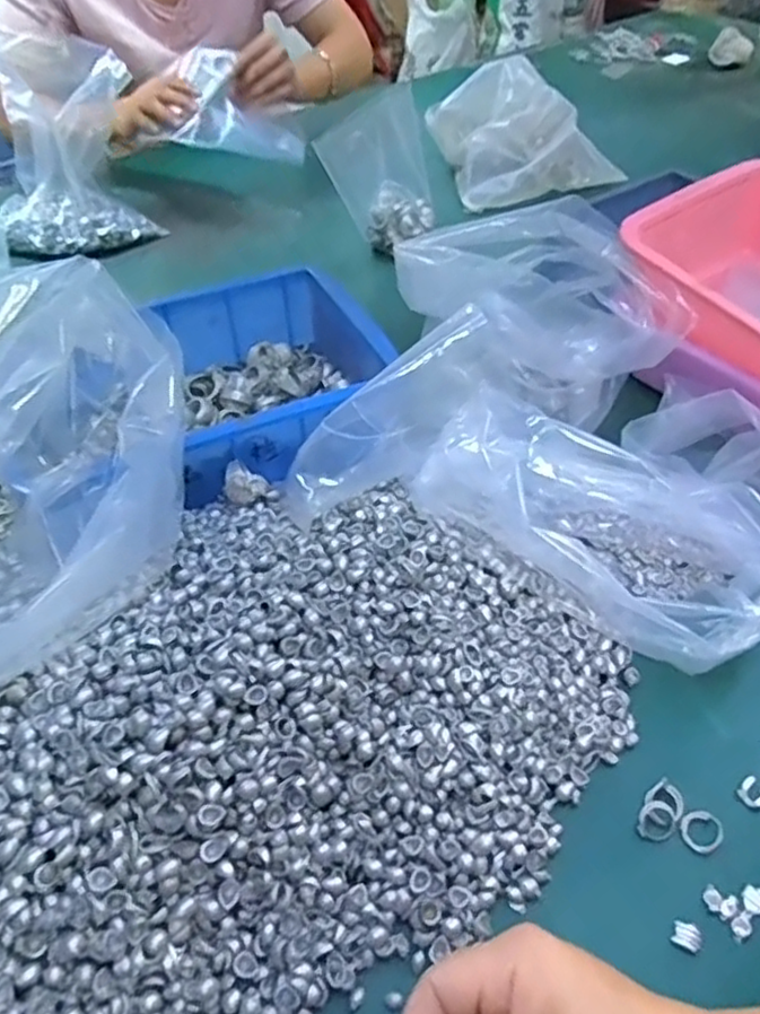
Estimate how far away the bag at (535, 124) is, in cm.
97.3
